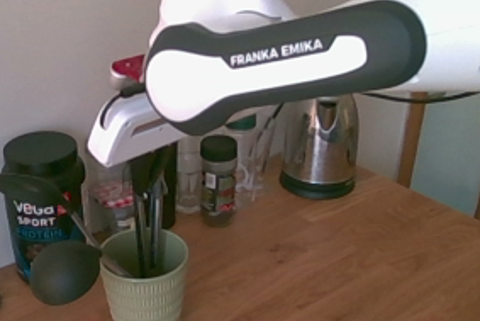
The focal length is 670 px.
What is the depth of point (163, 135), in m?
0.790
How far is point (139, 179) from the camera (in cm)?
86.0
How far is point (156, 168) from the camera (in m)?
0.853
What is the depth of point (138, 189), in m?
0.876
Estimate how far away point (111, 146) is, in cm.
73.7
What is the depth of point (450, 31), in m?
0.457
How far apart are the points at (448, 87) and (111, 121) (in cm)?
35.4
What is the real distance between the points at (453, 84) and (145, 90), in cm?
33.5
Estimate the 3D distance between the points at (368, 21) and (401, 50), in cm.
3.0
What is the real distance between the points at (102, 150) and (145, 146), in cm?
5.8
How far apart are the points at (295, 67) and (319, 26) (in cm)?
3.6
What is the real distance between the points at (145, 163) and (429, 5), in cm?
43.3
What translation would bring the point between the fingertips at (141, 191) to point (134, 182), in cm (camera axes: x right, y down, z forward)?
-0.8, -1.1, -1.5
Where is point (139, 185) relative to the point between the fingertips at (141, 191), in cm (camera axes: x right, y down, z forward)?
-0.2, -0.6, -2.2
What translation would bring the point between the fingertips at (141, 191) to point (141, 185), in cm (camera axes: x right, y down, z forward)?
0.1, -0.6, -2.6
